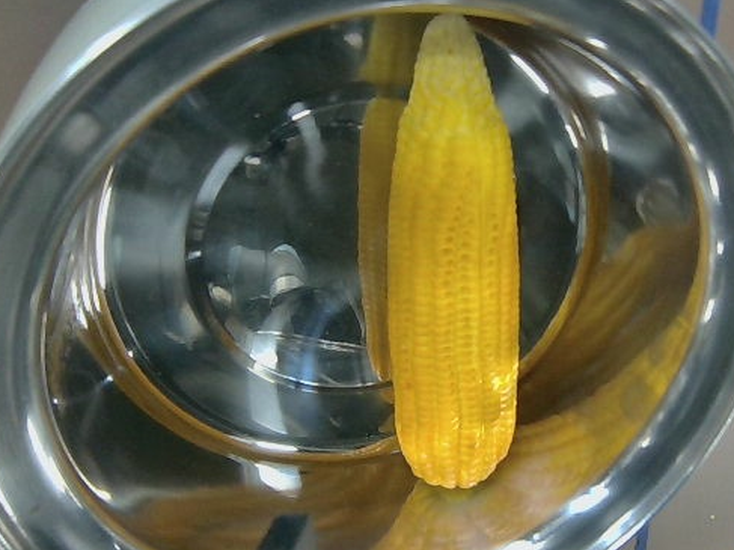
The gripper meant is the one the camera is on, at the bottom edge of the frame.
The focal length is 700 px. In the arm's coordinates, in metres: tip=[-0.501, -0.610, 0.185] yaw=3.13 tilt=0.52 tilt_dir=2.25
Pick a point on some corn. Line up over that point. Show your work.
Corn: pixel (454, 258)
Where the gripper would land: (402, 310)
Gap right in the image: about 0.017 m
Gap up in the image: about 0.022 m
Image right, in the arm's axes = (cos(yaw), sin(yaw)) = (cos(3.13), sin(3.13)) = (-1.000, 0.012)
Image up, in the arm's axes = (-sin(yaw), cos(yaw)) = (-0.012, -1.000)
Move = gap right * image right + gap up * image up = 0.017 * (-1.000, 0.012) + 0.022 * (-0.012, -1.000) = (-0.017, -0.022) m
Goal = tip + move = (-0.501, -0.610) + (-0.017, -0.022) = (-0.518, -0.632) m
Length of the move = sqrt((-0.017)^2 + (-0.022)^2) = 0.028 m
Lined up before the move (within 0.02 m)? 0.028 >= 0.02, so no
